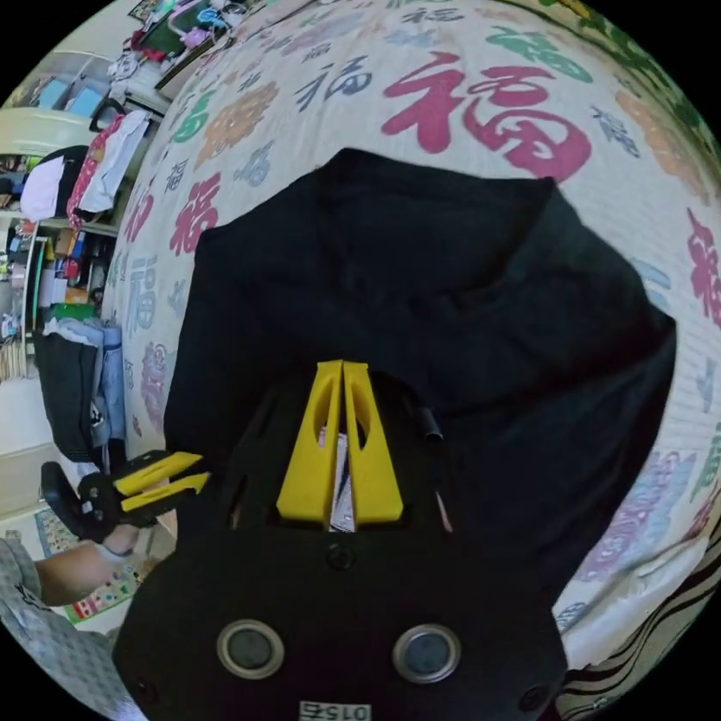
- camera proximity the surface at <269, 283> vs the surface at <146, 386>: the surface at <269, 283>
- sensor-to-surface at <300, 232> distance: 16.5 cm
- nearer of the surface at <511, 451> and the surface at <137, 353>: the surface at <511, 451>
